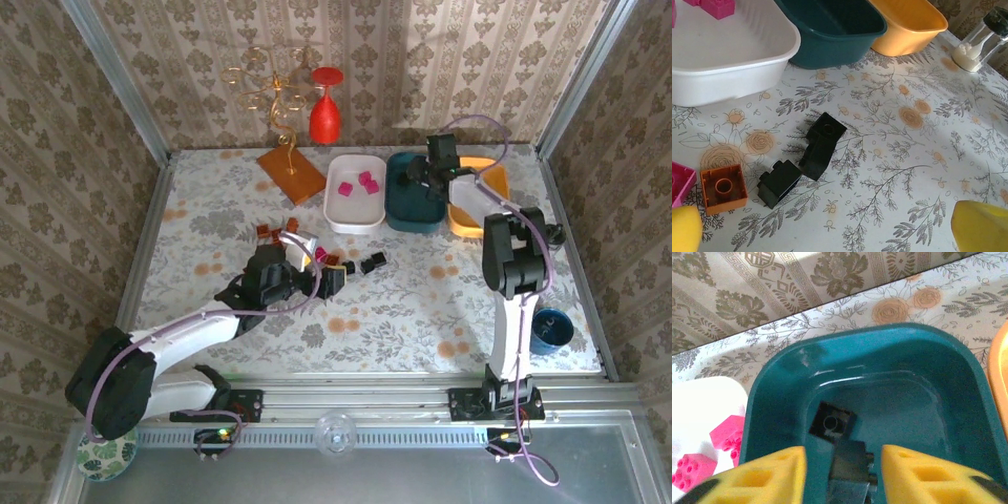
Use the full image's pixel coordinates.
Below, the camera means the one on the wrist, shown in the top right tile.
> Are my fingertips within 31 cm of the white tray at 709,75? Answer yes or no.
Yes
